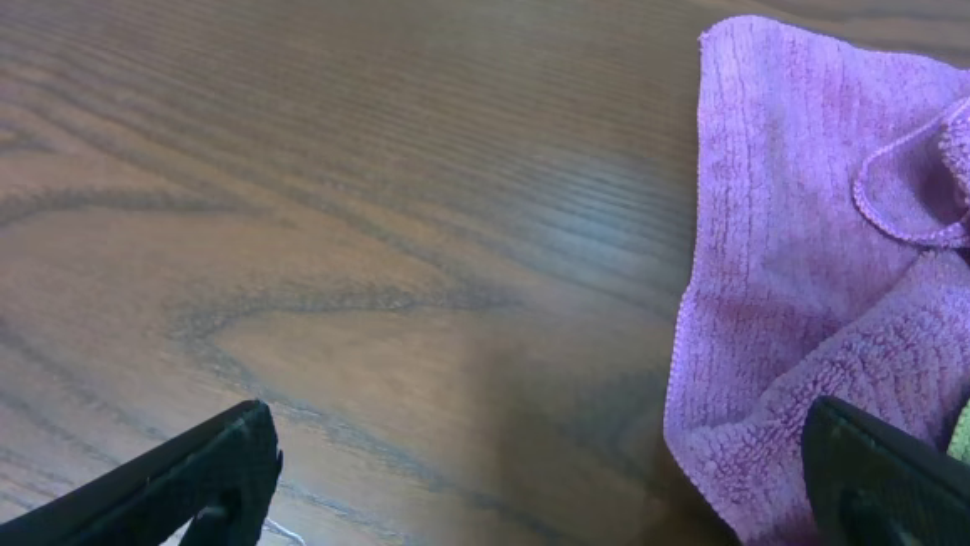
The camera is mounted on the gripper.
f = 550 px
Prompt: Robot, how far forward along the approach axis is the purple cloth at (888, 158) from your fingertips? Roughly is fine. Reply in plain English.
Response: The approach-axis offset between the TCP and the purple cloth is 15 centimetres.

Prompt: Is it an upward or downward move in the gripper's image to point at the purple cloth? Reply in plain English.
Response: Aiming the end effector at the purple cloth requires, in the camera image, a move up.

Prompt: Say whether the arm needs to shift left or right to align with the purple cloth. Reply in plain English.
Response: From the hand's current position, the purple cloth is to the right.

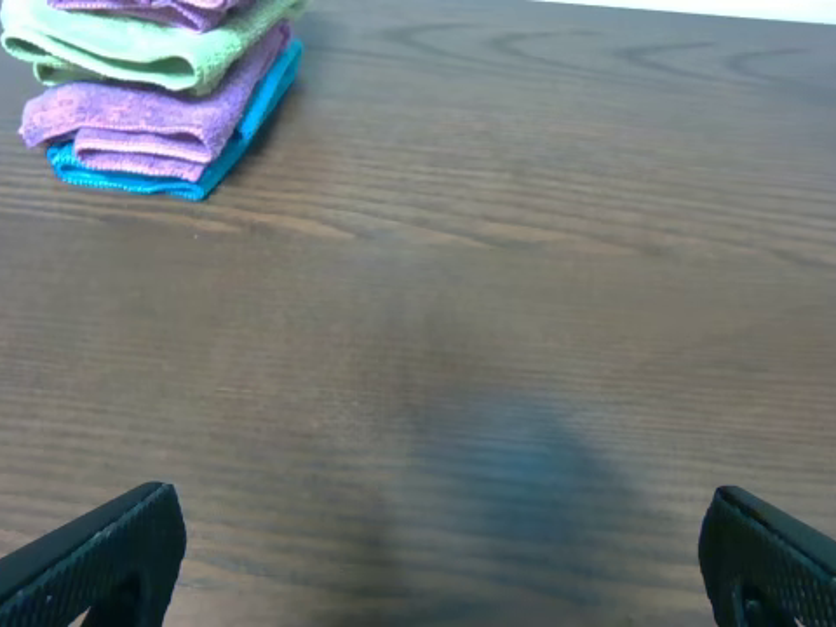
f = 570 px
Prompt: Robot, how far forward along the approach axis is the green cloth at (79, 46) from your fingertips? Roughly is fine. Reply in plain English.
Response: The approach-axis offset between the TCP and the green cloth at (79, 46) is 24 centimetres.

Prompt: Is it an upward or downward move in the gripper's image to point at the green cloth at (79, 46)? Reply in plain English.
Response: Aiming the end effector at the green cloth at (79, 46) requires, in the camera image, a move up.

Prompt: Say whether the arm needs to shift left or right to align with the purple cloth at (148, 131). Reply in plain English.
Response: From the hand's current position, the purple cloth at (148, 131) is to the left.

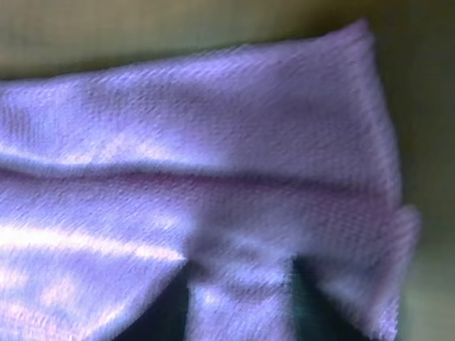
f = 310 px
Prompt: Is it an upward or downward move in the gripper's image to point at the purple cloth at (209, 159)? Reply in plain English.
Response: Aiming the end effector at the purple cloth requires, in the camera image, a move up.

